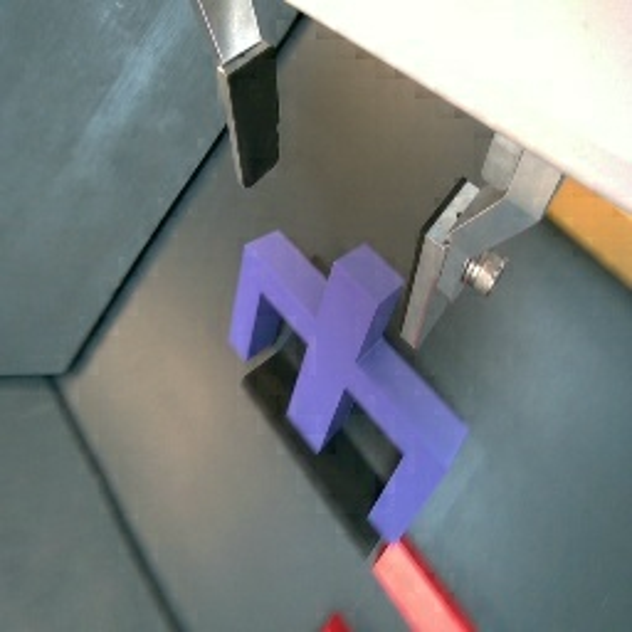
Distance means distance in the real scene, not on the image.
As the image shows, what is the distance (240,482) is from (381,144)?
9.03 inches

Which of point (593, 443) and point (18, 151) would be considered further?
point (18, 151)

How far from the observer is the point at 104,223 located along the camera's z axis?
1.093 ft

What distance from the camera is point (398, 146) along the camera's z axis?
30.3 cm

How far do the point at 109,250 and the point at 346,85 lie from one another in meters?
0.233

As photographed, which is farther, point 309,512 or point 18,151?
point 18,151

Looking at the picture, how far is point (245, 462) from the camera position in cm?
30.1

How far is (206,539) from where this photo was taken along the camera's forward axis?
0.302 metres

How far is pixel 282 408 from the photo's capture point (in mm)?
269

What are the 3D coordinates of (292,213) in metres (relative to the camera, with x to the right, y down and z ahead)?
(-0.014, -0.063, 0.320)

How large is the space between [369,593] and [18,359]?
13.03 inches

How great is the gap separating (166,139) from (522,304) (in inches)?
11.73

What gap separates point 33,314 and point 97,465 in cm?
11.4

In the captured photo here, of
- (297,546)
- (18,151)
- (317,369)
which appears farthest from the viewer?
(18,151)

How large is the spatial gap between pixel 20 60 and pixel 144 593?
32.4 centimetres

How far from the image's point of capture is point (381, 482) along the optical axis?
0.866ft

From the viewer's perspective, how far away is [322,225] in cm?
31.1

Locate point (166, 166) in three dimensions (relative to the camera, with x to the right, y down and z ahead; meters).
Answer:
(-0.125, -0.098, 0.336)

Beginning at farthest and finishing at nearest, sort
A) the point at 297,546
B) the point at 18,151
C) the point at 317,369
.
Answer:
the point at 18,151 → the point at 297,546 → the point at 317,369

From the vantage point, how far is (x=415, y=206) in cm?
29.2

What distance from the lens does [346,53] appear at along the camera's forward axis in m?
0.327

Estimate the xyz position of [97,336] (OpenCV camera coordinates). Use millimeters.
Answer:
(-199, 15, 359)

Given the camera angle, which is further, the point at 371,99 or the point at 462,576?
the point at 371,99
